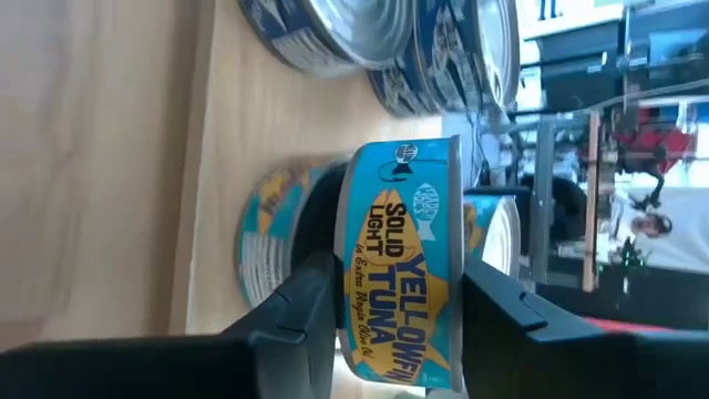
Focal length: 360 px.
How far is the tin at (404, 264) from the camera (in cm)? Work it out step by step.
True size: about 3.0 cm
Endpoints: (342, 266), (462, 263)
Apparent size = sqrt((462 - 342)^2 + (266 - 263)^2) = 120 px
Depth = focal length * true size / apparent size = 360 * 3.0 / 120 = 9.0 cm
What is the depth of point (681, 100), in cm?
260.7
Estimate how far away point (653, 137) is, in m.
2.71
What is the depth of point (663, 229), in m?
2.76
